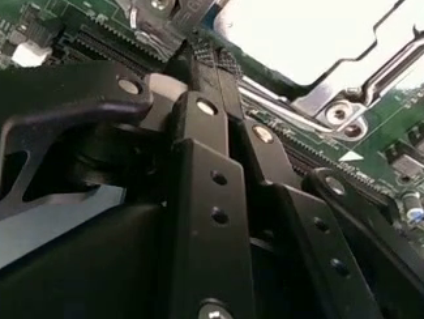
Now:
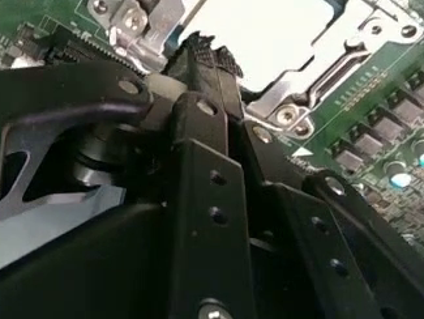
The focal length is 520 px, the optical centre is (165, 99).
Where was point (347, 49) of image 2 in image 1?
[416, 34]
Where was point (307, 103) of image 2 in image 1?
[362, 99]
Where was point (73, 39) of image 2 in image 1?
[87, 23]
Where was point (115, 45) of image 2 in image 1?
[136, 29]
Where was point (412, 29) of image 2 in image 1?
out of view
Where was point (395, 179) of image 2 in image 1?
out of view
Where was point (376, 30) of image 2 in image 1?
out of view
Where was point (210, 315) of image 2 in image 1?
on the gripper
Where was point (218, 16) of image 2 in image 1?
out of view
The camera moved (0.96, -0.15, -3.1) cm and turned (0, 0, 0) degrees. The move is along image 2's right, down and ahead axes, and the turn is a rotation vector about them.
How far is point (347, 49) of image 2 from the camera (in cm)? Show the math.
Match in image 1: (416, 34)
Lens distortion: small
Without the rotation = (416, 34) rotated by (0, 0, 0) degrees = (416, 34)
Disparity in x = 416 - 347 = 69 px
Pixels from centre = 416 - 165 = 251 px
Depth = (focal length * move right - pixels from centre * move ahead) / disparity = (520 * 0.96 - 251 * (-3.1)) / 69 = (499.2 - (-778.1)) / 69 = 1277.3 / 69 = 18.5 cm
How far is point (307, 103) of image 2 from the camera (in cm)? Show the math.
Match in image 1: (362, 99)
Lens distortion: small
Without the rotation = (362, 99) rotated by (0, 0, 0) degrees = (362, 99)
Disparity in x = 362 - 307 = 55 px
Pixels from centre = 362 - 165 = 197 px
Depth = (focal length * move right - pixels from centre * move ahead) / disparity = (520 * 0.96 - 197 * (-3.1)) / 55 = (499.2 - (-610.7)) / 55 = 1109.9 / 55 = 20.2 cm
